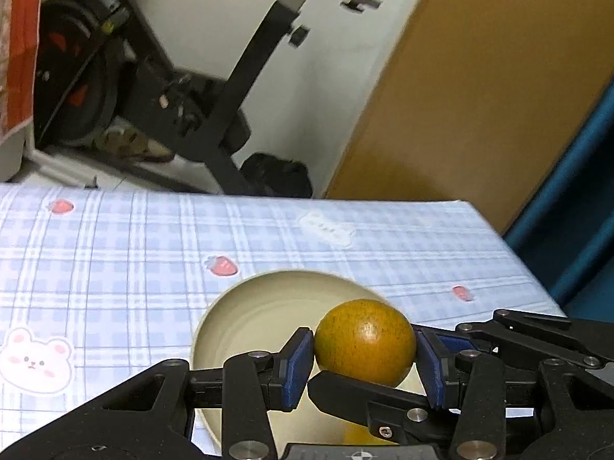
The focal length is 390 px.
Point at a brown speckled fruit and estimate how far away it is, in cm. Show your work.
Position in the image: (365, 340)
Edges: (318, 326), (414, 353)
Span in the image = √((414 − 318)² + (353 − 326)²) = 100 px
Real span ≈ 3.9 cm
Distance = focal length × real span / span in the image = 390 × 3.9 / 100 = 15.2 cm
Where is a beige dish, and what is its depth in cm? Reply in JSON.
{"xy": [259, 312], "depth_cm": 29.6}
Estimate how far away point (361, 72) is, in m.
1.102
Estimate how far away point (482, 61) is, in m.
0.485
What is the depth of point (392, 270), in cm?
42.0
